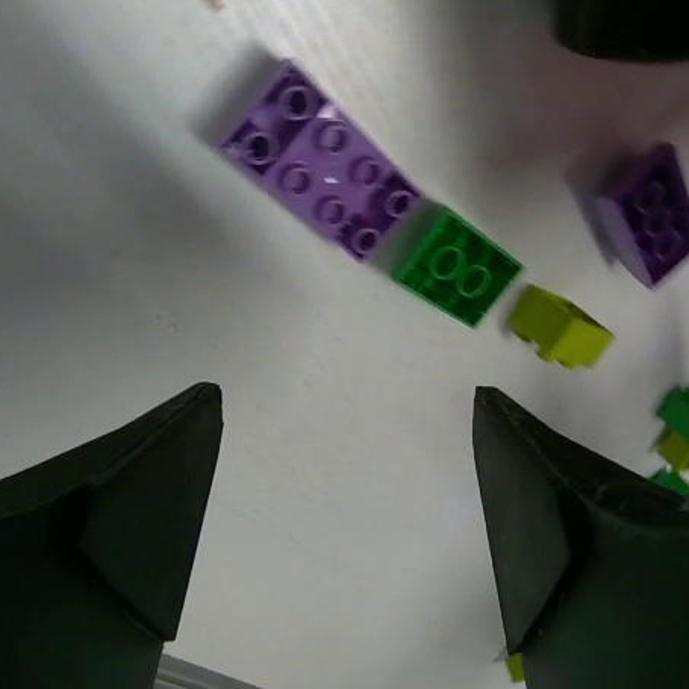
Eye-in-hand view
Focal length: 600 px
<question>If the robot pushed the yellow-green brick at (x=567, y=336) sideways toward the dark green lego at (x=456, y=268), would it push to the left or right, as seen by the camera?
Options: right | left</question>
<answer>left</answer>
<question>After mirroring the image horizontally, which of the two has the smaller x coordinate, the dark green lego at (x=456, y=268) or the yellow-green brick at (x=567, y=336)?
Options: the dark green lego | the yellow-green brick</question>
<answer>the yellow-green brick</answer>
